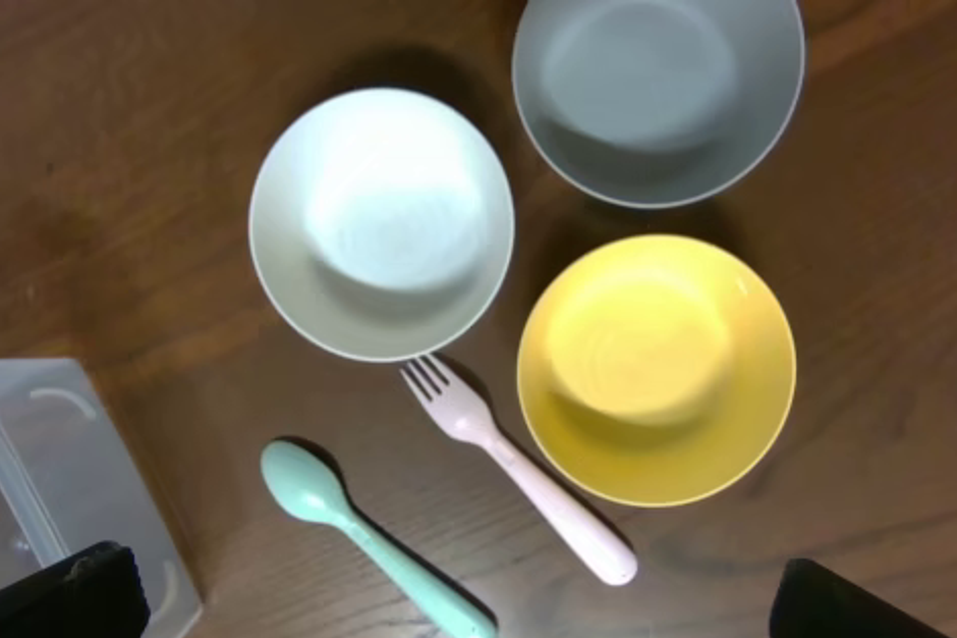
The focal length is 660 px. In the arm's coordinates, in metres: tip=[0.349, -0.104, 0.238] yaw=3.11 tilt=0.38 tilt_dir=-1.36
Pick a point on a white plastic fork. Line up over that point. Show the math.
White plastic fork: pixel (451, 404)
Going straight down, the gripper lands at: (495, 401)
Error right in the image ≈ -0.022 m
Error up in the image ≈ -0.001 m
Image right, in the arm's axes = (cos(yaw), sin(yaw)) = (cos(3.11), sin(3.11)) = (-1.000, 0.032)
Image up, in the arm's axes = (-sin(yaw), cos(yaw)) = (-0.032, -1.000)
Move = error right * image right + error up * image up = -0.022 * (-1.000, 0.032) + (-0.001) * (-0.032, -1.000) = (0.022, 0.000) m
Goal = tip + move = (0.349, -0.104) + (0.022, 0.000) = (0.371, -0.104) m
Distance to move = sqrt(0.022^2 + 0.000^2) = 0.022 m
Lined up before the move (within 0.02 m)? 0.022 >= 0.02, so no
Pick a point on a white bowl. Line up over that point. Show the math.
White bowl: pixel (383, 196)
Going straight down, the gripper lands at: (495, 401)
Error right in the image ≈ -0.057 m
Error up in the image ≈ 0.104 m
Image right, in the arm's axes = (cos(yaw), sin(yaw)) = (cos(3.11), sin(3.11)) = (-1.000, 0.032)
Image up, in the arm's axes = (-sin(yaw), cos(yaw)) = (-0.032, -1.000)
Move = error right * image right + error up * image up = -0.057 * (-1.000, 0.032) + 0.104 * (-0.032, -1.000) = (0.054, -0.106) m
Goal = tip + move = (0.349, -0.104) + (0.054, -0.106) = (0.403, -0.210) m
Distance to move = sqrt(0.054^2 + (-0.106)^2) = 0.119 m
Lined up before the move (within 0.02 m)? 0.119 >= 0.02, so no
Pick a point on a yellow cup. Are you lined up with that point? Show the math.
Yellow cup: pixel (654, 357)
Going straight down, the gripper lands at: (495, 401)
Error right in the image ≈ 0.079 m
Error up in the image ≈ 0.025 m
Image right, in the arm's axes = (cos(yaw), sin(yaw)) = (cos(3.11), sin(3.11)) = (-1.000, 0.032)
Image up, in the arm's axes = (-sin(yaw), cos(yaw)) = (-0.032, -1.000)
Move = error right * image right + error up * image up = 0.079 * (-1.000, 0.032) + 0.025 * (-0.032, -1.000) = (-0.080, -0.022) m
Goal = tip + move = (0.349, -0.104) + (-0.080, -0.022) = (0.269, -0.126) m
Distance to move = sqrt((-0.080)^2 + (-0.022)^2) = 0.083 m
Lined up (within 0.02 m)? 0.083 >= 0.02, so no
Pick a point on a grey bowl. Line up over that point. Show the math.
Grey bowl: pixel (654, 80)
Going straight down, the gripper lands at: (495, 401)
Error right in the image ≈ 0.075 m
Error up in the image ≈ 0.158 m
Image right, in the arm's axes = (cos(yaw), sin(yaw)) = (cos(3.11), sin(3.11)) = (-1.000, 0.032)
Image up, in the arm's axes = (-sin(yaw), cos(yaw)) = (-0.032, -1.000)
Move = error right * image right + error up * image up = 0.075 * (-1.000, 0.032) + 0.158 * (-0.032, -1.000) = (-0.080, -0.156) m
Goal = tip + move = (0.349, -0.104) + (-0.080, -0.156) = (0.269, -0.260) m
Distance to move = sqrt((-0.080)^2 + (-0.156)^2) = 0.175 m
Lined up before the move (within 0.02 m)? 0.175 >= 0.02, so no
